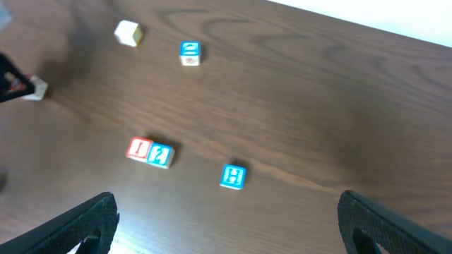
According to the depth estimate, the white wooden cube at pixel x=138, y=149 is 33.7 centimetres from the camera.
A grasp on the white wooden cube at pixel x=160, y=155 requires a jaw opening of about 3.3 centimetres.
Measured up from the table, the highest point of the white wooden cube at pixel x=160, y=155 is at 3.0 centimetres.
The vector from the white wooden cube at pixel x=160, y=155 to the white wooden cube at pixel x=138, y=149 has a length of 3.4 centimetres.
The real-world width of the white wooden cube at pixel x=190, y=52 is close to 3.6 centimetres.
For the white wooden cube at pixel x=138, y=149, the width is 3.1 centimetres.
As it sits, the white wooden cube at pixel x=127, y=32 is 3.2 centimetres tall.
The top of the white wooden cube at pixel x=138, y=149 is 3.0 centimetres above the table.
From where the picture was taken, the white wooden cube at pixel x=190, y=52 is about 38.9 centimetres away.
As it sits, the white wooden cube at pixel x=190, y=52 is 3.2 centimetres tall.
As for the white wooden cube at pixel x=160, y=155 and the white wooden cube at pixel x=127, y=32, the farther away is the white wooden cube at pixel x=127, y=32.
